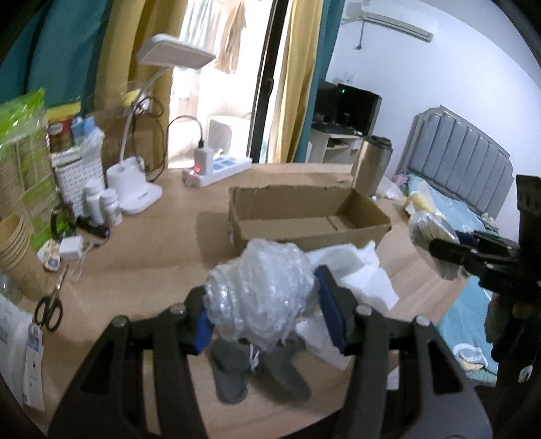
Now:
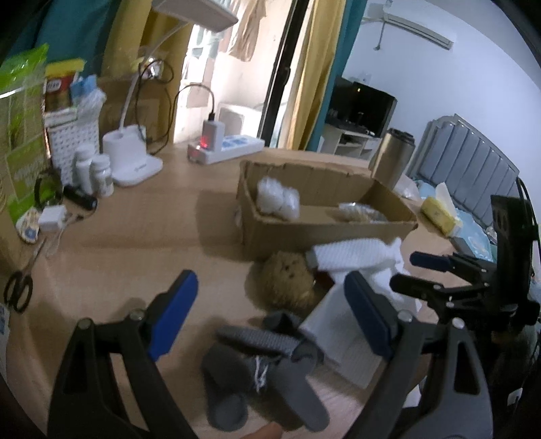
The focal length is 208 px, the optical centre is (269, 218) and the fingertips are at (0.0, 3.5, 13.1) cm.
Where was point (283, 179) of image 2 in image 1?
[267, 200]
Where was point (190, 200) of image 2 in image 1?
[190, 221]
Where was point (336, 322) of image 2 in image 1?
[314, 316]
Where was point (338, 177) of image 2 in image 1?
[316, 191]
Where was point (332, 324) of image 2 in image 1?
[311, 317]
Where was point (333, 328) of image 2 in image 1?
[312, 321]
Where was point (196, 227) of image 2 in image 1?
[198, 246]
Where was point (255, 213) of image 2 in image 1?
[243, 234]
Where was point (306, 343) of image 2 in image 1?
[290, 333]
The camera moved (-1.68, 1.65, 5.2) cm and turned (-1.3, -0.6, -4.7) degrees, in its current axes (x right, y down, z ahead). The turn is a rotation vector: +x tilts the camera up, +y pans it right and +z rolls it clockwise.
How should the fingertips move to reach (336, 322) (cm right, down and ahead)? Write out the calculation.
Same point in image 1: (314, 316)
Lens distortion: too large to triangulate
Depth by eye ≈ 16.0 cm
Right of the camera ≈ 5.9 cm
Down from the camera ≈ 9.2 cm
From the fingertips = (right, down, depth) − fingertips = (5.9, 9.2, 16.0) − (0.0, 3.5, 13.1) = (5.9, 5.7, 2.9) cm
Would closing now pinch that exact spot? no
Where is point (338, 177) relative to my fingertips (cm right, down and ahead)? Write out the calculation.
Same point in image 1: (316, 191)
Lens distortion: too large to triangulate
Depth by eye ≈ 32.7 cm
Right of the camera ≈ 11.5 cm
Down from the camera ≈ -6.8 cm
From the fingertips = (right, down, depth) − fingertips = (11.5, -6.8, 32.7) − (0.0, 3.5, 13.1) = (11.5, -10.3, 19.6) cm
Would closing now pinch that exact spot? no
